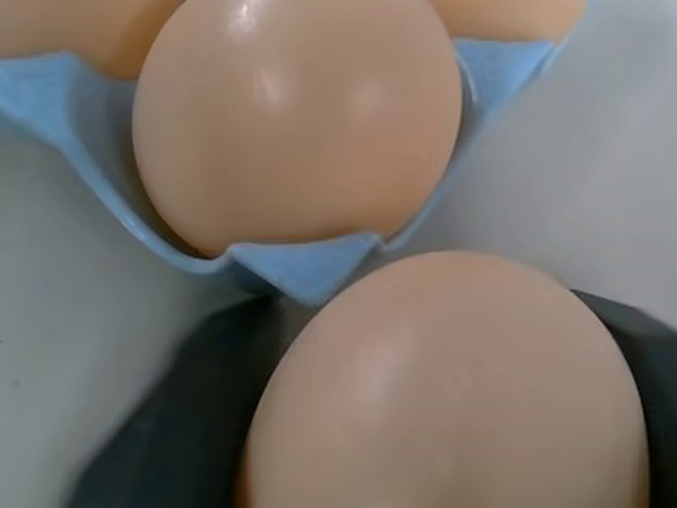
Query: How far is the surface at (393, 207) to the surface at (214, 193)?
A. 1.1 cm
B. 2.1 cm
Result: B.
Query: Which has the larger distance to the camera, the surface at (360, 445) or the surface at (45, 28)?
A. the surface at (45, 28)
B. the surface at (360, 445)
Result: A.
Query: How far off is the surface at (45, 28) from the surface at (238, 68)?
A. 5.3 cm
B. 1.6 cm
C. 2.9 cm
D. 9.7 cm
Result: C.
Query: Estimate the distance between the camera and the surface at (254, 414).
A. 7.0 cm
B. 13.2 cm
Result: A.
